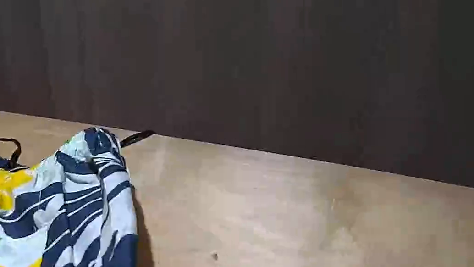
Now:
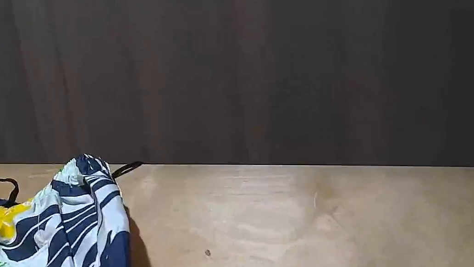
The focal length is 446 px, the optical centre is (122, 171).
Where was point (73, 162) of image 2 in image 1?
[82, 134]
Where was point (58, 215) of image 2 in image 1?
[61, 195]
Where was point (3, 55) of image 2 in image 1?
out of view
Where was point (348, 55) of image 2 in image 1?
[381, 33]
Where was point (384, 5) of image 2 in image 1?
out of view
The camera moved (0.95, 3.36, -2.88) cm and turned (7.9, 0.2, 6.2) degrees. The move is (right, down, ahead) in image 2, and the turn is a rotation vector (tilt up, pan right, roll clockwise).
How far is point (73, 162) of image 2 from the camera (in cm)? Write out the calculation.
Match in image 1: (82, 134)
Lens distortion: small
Without the rotation = (82, 134) rotated by (-7.9, -0.2, -6.2) degrees = (80, 200)
Parallax in y = 200 − 162 = 38 px
Pixels from centre = 200 − 171 = 29 px
Depth = (focal length × move down − pixels from centre × move ahead) ÷ parallax = (446 × 3.36 − 29 × (-2.88)) ÷ 38 = (1498.56 − (-83.52)) ÷ 38 = 1582.08 ÷ 38 = 41.6 cm
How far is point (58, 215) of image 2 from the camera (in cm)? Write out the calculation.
Match in image 1: (61, 195)
Lens distortion: small
Without the rotation = (61, 195) rotated by (-7.9, -0.2, -6.2) degrees = (65, 264)
Parallax in y = 264 − 215 = 49 px
Pixels from centre = 264 − 171 = 93 px
Depth = (focal length × move down − pixels from centre × move ahead) ÷ parallax = (446 × 3.36 − 93 × (-2.88)) ÷ 49 = (1498.56 − (-267.84)) ÷ 49 = 1766.4 ÷ 49 = 36.0 cm
